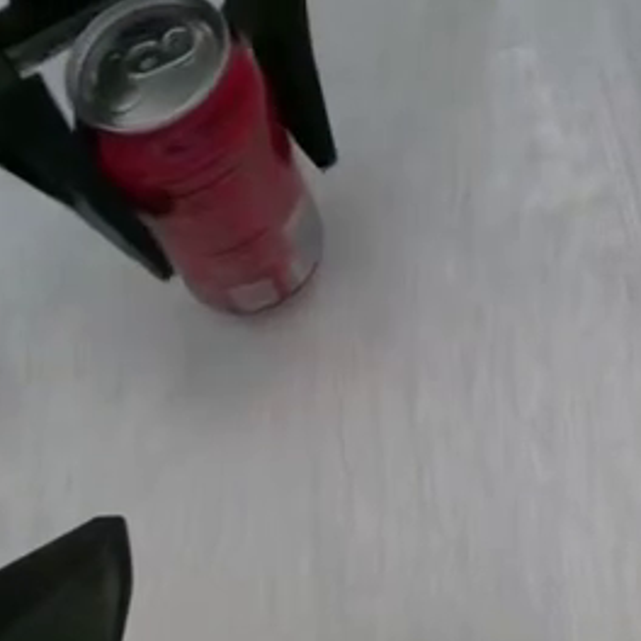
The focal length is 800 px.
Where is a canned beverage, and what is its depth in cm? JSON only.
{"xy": [166, 81], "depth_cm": 24.3}
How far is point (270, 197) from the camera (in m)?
0.288
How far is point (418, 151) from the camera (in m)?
0.362
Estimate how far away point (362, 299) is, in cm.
34.5
